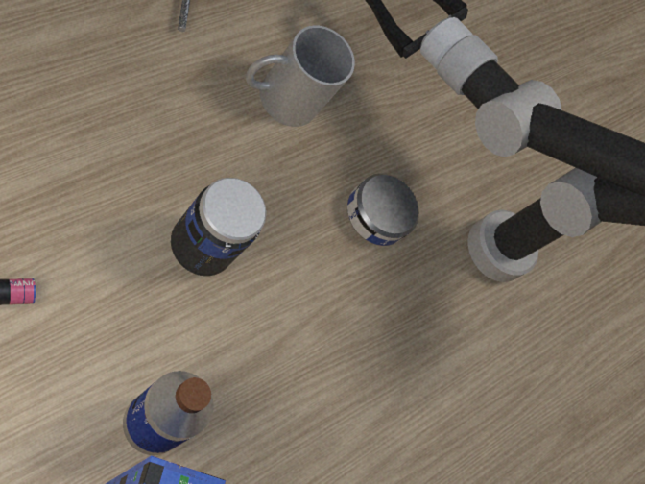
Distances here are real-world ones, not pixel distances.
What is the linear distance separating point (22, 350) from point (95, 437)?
0.373ft

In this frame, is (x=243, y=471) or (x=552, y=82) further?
(x=552, y=82)

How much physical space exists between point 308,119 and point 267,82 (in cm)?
6.9

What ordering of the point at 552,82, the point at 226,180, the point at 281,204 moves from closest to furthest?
1. the point at 226,180
2. the point at 281,204
3. the point at 552,82

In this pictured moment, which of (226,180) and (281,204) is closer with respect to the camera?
(226,180)

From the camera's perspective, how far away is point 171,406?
2.814 ft

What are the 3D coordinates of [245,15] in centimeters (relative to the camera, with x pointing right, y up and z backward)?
(-9.8, 28.8, -120.6)

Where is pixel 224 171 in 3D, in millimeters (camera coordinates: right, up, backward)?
(-115, 83, -1111)

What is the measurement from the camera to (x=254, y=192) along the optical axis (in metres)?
0.98

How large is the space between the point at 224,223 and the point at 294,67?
9.17 inches

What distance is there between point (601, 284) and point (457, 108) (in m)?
0.31

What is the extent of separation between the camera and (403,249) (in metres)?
1.18

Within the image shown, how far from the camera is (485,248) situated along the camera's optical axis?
1192 millimetres

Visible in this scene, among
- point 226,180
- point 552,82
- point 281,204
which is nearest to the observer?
point 226,180

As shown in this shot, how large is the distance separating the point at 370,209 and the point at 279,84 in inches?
7.22

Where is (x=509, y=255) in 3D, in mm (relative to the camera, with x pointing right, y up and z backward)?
(232, -17, -1194)

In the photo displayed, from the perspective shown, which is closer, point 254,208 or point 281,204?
point 254,208

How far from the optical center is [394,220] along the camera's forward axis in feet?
3.76

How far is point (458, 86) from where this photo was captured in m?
1.12

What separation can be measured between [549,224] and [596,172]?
4.11 inches

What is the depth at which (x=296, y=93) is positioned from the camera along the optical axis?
3.651 ft

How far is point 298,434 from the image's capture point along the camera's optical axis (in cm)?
103.2

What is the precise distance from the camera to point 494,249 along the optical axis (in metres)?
1.20
